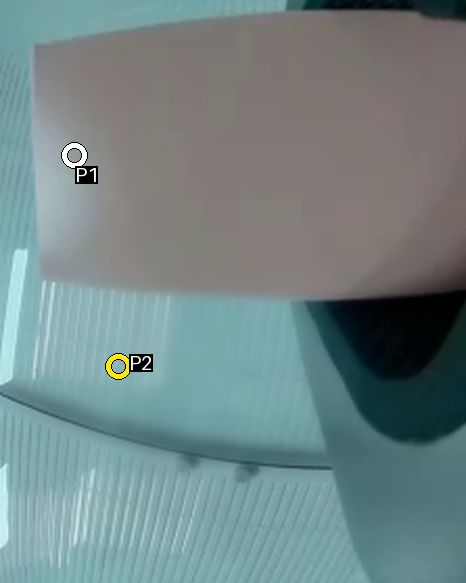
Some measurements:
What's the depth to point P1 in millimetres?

56

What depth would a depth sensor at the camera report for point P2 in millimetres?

600

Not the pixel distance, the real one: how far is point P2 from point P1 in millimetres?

598

